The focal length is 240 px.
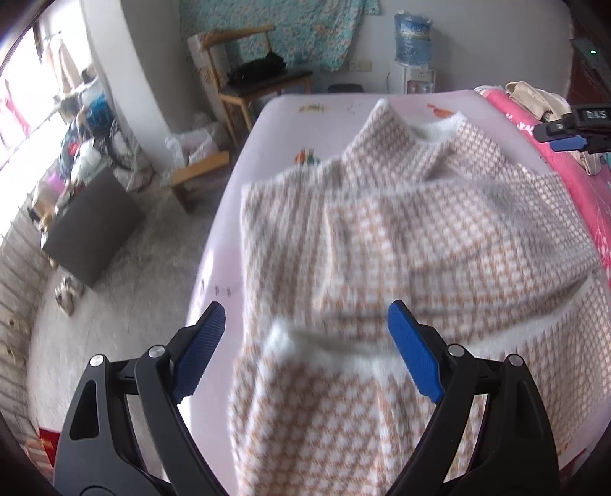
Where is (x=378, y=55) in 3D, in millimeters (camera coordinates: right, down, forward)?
(503, -1326, 1203)

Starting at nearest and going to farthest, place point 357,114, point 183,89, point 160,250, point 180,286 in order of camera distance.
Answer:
point 357,114 < point 180,286 < point 160,250 < point 183,89

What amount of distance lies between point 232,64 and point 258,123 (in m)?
1.296

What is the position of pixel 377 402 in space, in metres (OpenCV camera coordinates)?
(0.047, 0.105, 0.125)

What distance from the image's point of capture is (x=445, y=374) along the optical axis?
6.2cm

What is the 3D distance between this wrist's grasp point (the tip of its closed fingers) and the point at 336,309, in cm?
3.5

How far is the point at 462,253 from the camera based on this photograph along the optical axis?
0.532 ft

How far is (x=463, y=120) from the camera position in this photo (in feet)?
0.918

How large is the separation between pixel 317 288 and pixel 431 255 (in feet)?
0.315

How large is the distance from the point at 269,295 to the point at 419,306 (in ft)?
0.363

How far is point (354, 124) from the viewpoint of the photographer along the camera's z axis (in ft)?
1.230

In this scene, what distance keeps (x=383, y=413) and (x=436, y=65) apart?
201.9 centimetres

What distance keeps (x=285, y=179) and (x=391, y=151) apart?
13.6 cm

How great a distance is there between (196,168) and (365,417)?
1.048 metres

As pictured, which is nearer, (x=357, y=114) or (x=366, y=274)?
(x=366, y=274)

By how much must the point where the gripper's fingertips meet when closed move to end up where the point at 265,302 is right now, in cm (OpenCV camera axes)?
(-3.1, 1.0, 4.3)

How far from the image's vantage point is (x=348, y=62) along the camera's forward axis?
126.0 cm

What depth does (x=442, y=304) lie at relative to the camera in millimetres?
141

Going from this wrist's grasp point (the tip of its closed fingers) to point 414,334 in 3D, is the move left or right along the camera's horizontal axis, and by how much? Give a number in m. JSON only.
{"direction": "right", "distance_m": 0.043}

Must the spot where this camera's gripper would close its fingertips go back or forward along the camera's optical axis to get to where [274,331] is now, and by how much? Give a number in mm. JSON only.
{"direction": "forward", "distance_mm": 25}

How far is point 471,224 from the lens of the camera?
0.170m

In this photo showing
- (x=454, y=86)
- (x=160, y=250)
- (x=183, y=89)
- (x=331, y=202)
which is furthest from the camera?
(x=454, y=86)

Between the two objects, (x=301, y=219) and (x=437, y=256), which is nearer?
(x=437, y=256)

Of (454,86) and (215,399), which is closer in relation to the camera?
(215,399)

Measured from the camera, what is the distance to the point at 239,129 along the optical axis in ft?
4.249

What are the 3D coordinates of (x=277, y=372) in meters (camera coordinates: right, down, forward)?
(-0.019, 0.084, 0.137)

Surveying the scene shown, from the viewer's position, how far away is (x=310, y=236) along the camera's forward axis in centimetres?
21.0
